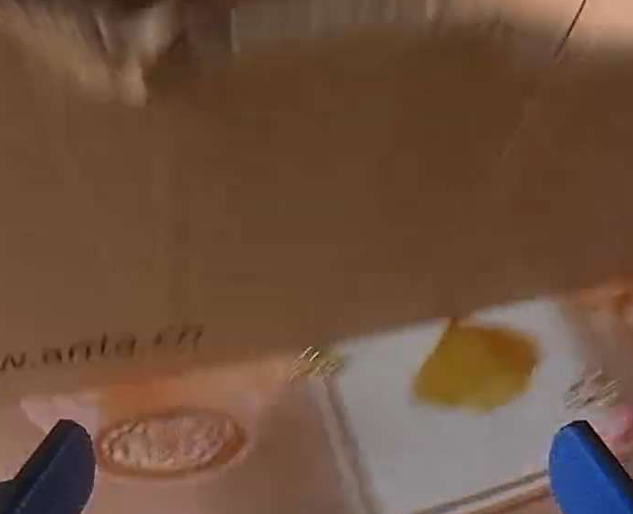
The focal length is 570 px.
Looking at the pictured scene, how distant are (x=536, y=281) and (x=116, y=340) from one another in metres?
0.134

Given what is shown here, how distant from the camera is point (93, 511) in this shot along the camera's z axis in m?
0.121

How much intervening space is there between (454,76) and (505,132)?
24 millimetres

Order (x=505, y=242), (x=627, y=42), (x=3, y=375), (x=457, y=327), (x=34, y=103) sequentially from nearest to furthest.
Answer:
(x=34, y=103), (x=627, y=42), (x=3, y=375), (x=505, y=242), (x=457, y=327)

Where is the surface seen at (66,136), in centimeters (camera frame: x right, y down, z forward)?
(-3.8, -1.9, 8.0)

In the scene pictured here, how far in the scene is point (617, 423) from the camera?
162mm

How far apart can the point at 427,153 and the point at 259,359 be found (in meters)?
0.078

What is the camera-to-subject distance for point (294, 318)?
14.6cm

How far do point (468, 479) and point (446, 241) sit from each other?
67mm

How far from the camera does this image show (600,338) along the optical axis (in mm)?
189

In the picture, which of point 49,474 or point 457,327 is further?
point 457,327

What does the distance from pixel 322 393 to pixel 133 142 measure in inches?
3.75

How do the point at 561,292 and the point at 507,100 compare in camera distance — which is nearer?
the point at 507,100

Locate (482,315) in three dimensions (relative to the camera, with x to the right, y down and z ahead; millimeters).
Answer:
(56, 20, 185)

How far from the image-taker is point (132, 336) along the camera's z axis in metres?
0.129

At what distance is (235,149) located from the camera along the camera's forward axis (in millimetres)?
94

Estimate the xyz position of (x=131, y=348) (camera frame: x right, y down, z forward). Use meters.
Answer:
(-0.046, 0.022, 0.133)

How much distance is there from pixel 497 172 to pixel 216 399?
0.306ft

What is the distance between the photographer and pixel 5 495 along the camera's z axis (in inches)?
3.04

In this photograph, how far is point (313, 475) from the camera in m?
0.139

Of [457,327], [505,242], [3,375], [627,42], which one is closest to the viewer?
[627,42]

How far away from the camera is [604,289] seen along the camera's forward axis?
0.679 feet

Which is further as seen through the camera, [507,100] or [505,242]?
[505,242]
